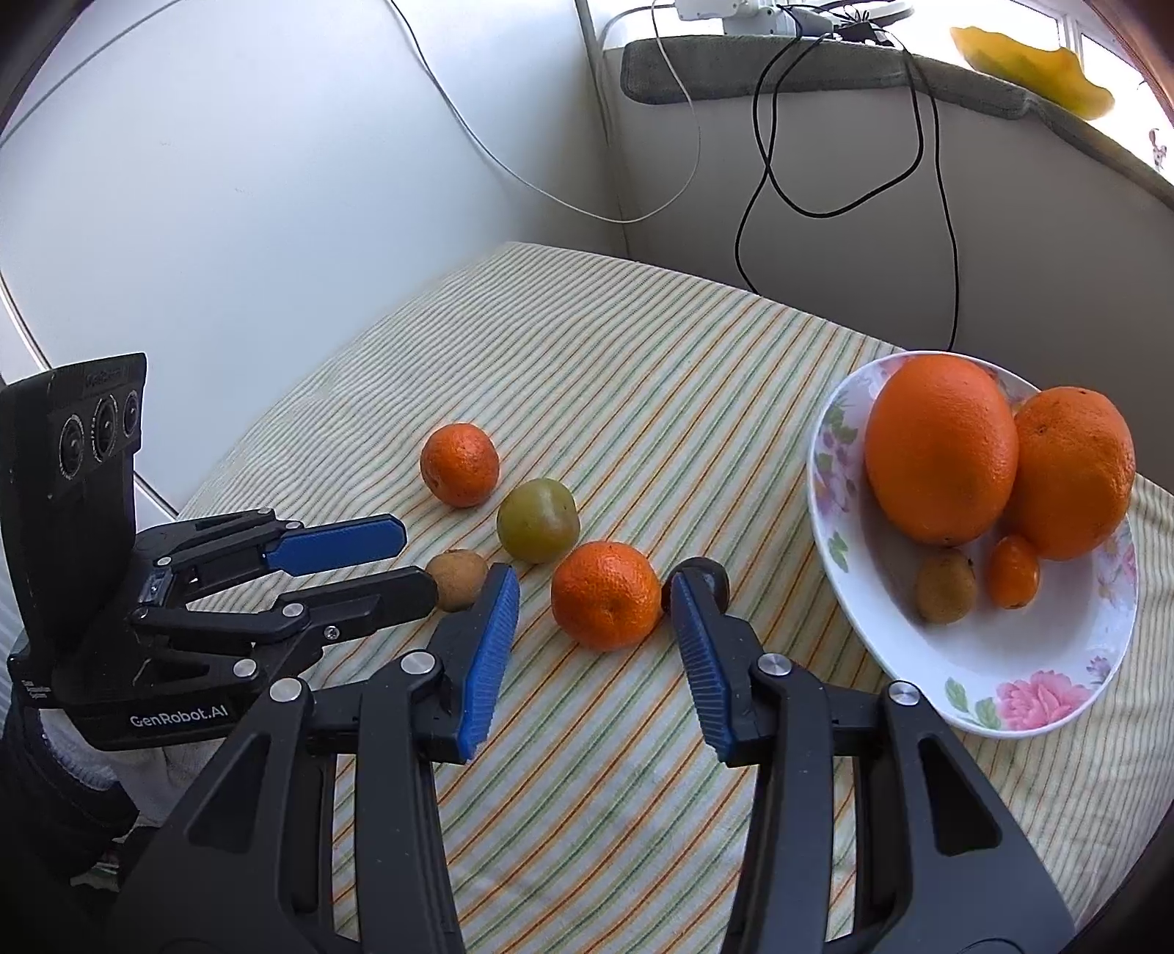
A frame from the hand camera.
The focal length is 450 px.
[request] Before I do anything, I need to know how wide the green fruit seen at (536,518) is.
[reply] ~33 mm.
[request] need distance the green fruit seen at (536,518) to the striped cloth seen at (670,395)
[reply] ~102 mm.
